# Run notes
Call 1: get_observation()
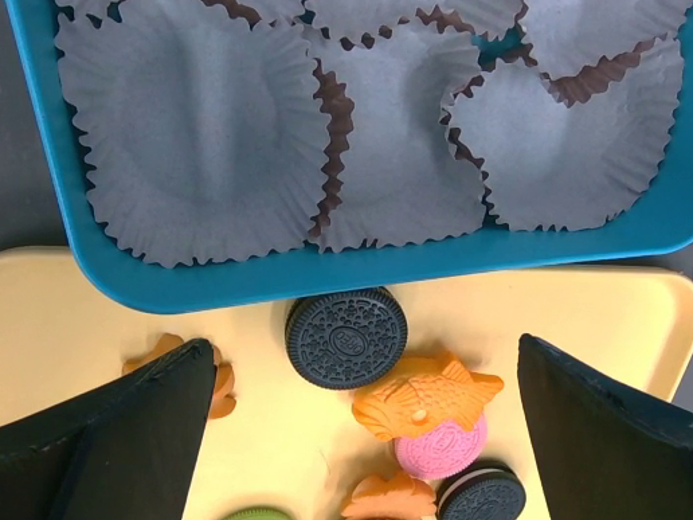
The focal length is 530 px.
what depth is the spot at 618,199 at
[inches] approximately 7.4 inches
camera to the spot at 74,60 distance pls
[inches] approximately 5.1 inches
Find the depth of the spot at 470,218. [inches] approximately 6.9 inches
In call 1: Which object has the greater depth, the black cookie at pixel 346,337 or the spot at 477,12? the black cookie at pixel 346,337
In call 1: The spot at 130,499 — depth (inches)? approximately 3.8 inches
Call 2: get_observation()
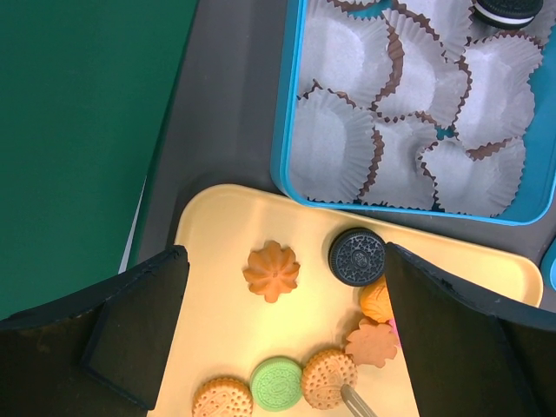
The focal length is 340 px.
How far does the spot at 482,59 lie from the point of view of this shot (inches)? approximately 9.9 inches
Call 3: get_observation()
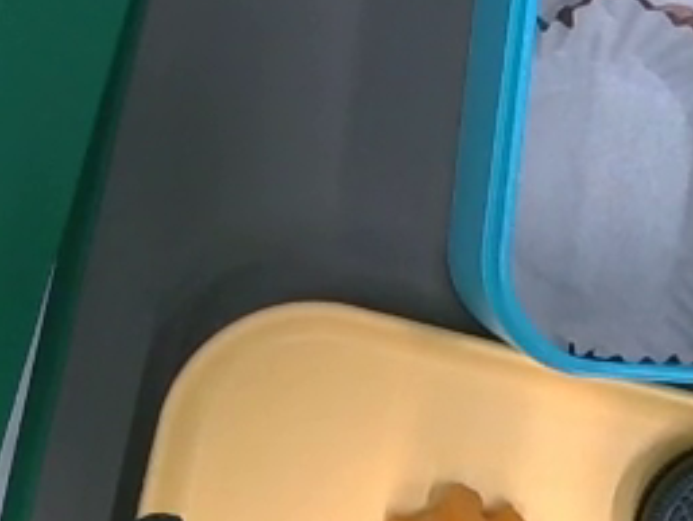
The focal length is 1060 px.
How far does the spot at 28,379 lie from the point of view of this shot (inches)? approximately 9.3 inches
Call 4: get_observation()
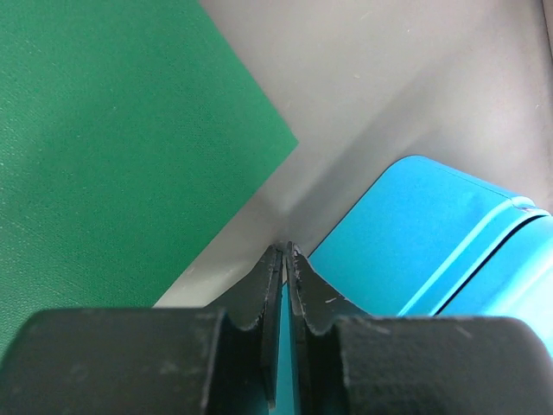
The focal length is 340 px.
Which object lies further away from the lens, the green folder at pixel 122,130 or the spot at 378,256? the spot at 378,256
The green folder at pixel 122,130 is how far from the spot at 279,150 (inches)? approximately 2.1 inches
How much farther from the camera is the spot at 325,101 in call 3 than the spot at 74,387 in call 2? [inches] 6.8 inches
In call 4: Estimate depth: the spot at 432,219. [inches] approximately 5.0 inches
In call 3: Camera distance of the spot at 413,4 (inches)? approximately 9.6 inches
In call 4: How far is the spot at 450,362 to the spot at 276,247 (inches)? approximately 4.7 inches
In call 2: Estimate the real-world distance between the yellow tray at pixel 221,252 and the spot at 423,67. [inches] approximately 7.9 inches
